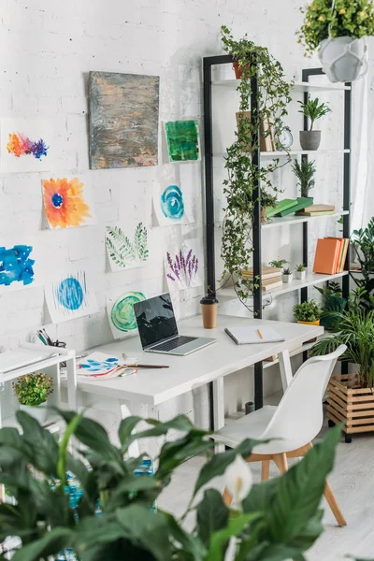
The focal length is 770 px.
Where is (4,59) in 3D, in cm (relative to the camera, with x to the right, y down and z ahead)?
(-66, -79, 276)

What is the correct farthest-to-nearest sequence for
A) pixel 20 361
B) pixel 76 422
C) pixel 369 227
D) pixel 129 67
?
pixel 369 227, pixel 129 67, pixel 20 361, pixel 76 422

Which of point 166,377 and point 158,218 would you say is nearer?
point 166,377

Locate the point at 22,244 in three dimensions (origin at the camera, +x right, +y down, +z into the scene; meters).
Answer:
(-0.62, -0.14, 2.92)

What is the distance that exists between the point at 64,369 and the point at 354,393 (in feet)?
5.46

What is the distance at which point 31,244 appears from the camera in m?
2.95

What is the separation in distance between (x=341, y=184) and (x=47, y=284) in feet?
8.65

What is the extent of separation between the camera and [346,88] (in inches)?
175

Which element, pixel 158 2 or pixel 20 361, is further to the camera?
pixel 158 2

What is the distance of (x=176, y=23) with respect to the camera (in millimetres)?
3588

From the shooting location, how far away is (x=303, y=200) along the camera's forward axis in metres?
4.30

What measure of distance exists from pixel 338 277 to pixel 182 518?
153 inches

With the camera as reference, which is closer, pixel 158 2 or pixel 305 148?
pixel 158 2

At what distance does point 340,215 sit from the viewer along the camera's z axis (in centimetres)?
477

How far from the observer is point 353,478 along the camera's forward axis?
3547mm

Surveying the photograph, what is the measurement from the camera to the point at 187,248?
3.79 metres

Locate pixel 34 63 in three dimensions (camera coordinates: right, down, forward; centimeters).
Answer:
(-57, -82, 288)

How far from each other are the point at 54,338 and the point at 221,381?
3.07 ft

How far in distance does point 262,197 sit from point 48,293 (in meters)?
1.22

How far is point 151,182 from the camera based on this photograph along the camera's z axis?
353 centimetres

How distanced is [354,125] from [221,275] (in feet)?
5.59

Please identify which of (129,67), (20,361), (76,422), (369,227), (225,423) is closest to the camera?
(76,422)

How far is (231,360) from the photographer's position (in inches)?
120
